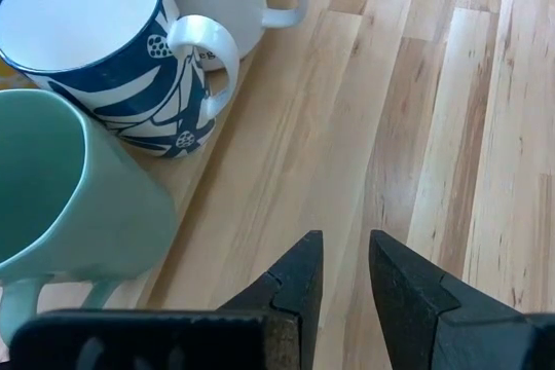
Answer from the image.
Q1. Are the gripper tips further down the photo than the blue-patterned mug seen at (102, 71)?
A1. yes

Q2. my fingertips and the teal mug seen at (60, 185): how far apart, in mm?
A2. approx. 194mm

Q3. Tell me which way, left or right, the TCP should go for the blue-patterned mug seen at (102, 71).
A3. left

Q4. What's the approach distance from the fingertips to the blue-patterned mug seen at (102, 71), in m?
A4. approx. 0.063m

